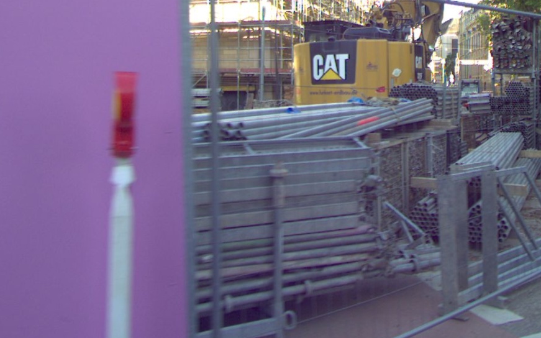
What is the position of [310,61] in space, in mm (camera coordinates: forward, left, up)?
(13356, -887, 2272)

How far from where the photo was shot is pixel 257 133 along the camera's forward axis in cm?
416

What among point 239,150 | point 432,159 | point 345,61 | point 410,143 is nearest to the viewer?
point 239,150

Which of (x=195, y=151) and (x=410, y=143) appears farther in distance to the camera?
(x=410, y=143)

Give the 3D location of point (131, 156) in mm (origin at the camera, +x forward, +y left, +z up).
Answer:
(3573, 764, 77)

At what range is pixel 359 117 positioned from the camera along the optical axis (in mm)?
5723

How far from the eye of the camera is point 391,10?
623 inches

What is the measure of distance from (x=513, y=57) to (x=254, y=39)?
56.7ft

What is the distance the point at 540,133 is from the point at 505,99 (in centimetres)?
216

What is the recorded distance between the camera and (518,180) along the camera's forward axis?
697cm

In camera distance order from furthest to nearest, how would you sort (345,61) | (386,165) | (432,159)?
1. (345,61)
2. (432,159)
3. (386,165)

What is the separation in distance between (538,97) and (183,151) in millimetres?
11781

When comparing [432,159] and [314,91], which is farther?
[314,91]

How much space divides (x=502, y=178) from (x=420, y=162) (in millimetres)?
974

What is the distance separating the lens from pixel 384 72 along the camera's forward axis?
12.7m

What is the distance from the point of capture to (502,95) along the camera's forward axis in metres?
12.2

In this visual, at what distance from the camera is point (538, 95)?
13.4 metres

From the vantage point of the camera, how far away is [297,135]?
4.54 meters

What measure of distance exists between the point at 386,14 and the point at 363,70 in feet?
9.65

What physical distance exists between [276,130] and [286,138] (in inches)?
21.2

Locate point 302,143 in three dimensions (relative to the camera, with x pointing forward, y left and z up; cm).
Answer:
(392, -21, 15)

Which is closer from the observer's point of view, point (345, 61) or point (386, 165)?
point (386, 165)

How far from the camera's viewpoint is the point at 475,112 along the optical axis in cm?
1274
